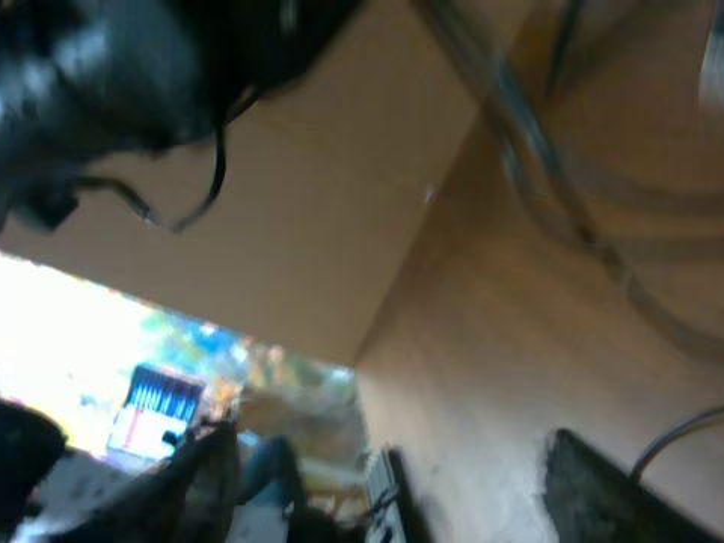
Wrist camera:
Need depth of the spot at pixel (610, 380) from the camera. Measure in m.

Its depth is about 0.370 meters.

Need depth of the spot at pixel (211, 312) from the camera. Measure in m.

Its depth is about 0.935 meters.

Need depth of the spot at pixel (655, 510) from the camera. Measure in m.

Its depth is about 0.060 meters.

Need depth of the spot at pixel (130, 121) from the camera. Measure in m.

Its depth is about 0.173 meters.

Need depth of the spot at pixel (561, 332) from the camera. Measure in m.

Its depth is about 0.445 meters.

